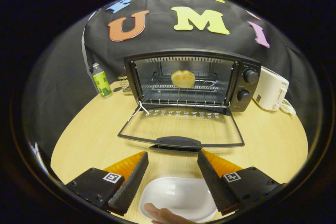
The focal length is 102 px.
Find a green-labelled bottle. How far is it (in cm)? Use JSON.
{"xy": [101, 81], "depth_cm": 35.7}
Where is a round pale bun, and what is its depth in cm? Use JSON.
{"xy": [183, 78], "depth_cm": 25.5}
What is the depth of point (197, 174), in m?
0.151
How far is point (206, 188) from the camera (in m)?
0.122
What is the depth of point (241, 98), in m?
0.201
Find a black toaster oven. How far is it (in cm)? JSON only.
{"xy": [244, 84], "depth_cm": 18.2}
